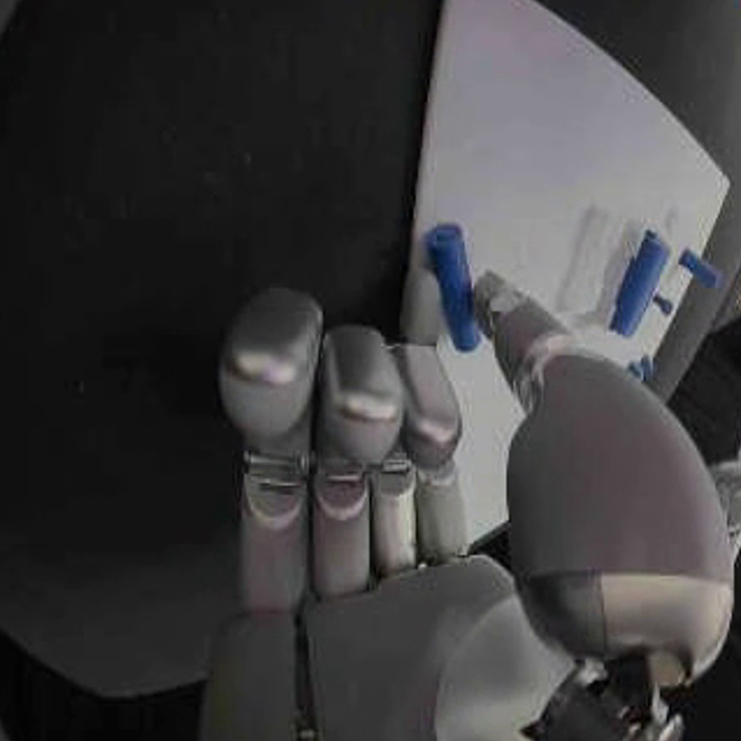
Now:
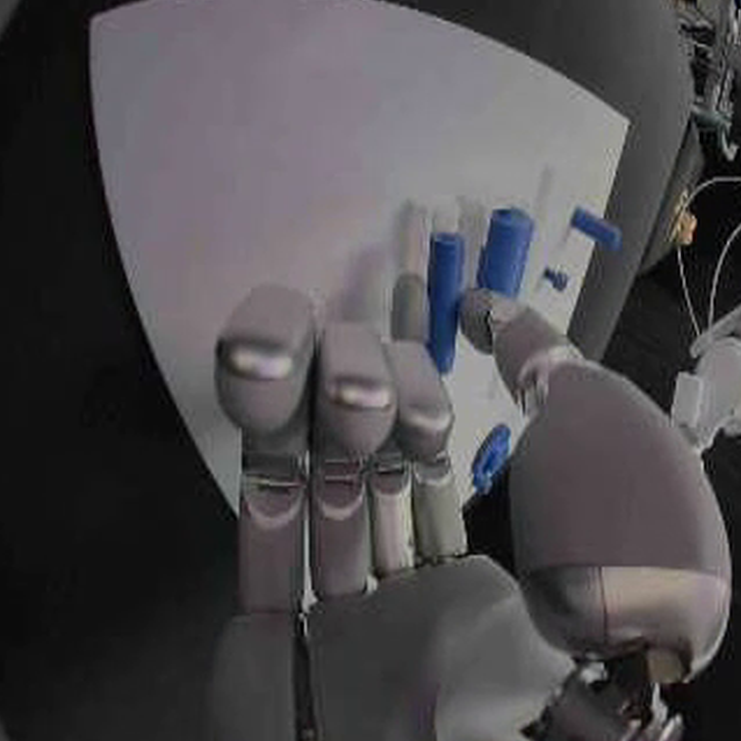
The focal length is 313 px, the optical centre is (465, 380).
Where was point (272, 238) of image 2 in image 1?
[516, 190]
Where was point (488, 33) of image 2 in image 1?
[656, 91]
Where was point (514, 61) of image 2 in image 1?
[667, 116]
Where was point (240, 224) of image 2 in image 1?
[501, 169]
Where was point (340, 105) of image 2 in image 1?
[574, 115]
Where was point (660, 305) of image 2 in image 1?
[726, 368]
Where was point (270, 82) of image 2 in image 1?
[542, 79]
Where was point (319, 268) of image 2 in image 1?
[534, 227]
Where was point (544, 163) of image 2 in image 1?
[672, 201]
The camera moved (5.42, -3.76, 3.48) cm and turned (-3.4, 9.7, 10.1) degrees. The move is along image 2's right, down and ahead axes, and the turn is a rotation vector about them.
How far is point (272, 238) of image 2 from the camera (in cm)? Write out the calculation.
Same point in image 1: (516, 190)
Lens distortion: too large to triangulate
Depth by eye ≈ 9.1 cm
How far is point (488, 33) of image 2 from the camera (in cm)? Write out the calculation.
Same point in image 1: (656, 91)
Lens distortion: too large to triangulate
Depth by eye ≈ 11.0 cm
